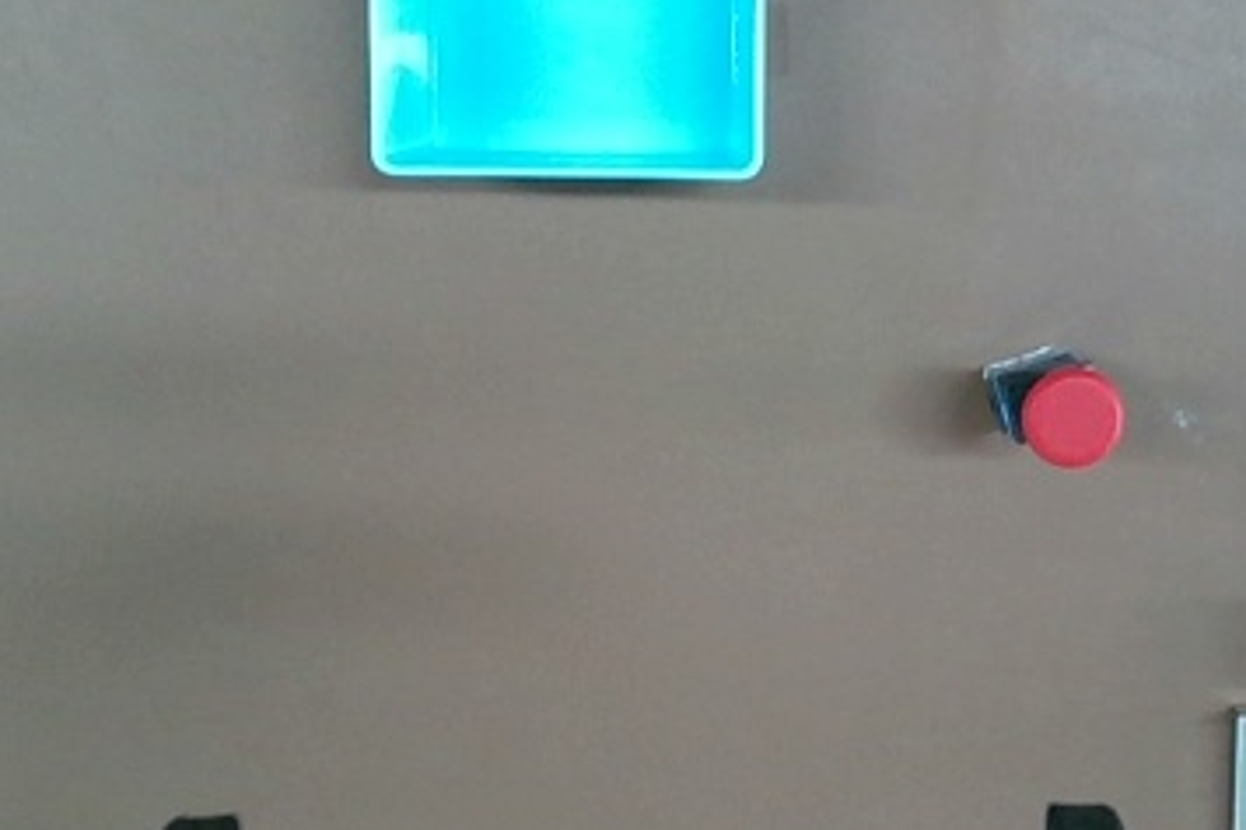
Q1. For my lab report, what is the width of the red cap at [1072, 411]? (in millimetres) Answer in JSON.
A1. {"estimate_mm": 37}

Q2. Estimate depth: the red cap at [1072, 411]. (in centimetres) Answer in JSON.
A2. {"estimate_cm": 50.9}

